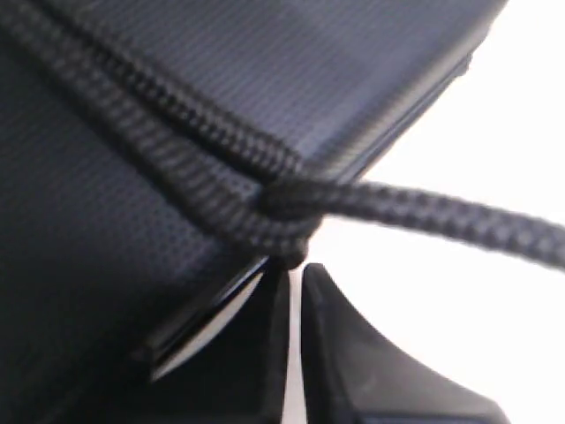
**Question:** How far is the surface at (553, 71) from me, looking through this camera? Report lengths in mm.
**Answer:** Estimated at 174 mm.

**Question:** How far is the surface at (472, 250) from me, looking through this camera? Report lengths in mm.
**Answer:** Estimated at 153 mm.

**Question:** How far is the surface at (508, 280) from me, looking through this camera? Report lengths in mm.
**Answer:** Estimated at 152 mm.

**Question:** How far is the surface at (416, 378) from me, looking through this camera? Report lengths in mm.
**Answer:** Estimated at 64 mm.

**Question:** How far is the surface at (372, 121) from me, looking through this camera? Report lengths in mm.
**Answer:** Estimated at 98 mm.

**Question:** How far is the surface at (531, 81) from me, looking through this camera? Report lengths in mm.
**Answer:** Estimated at 172 mm.

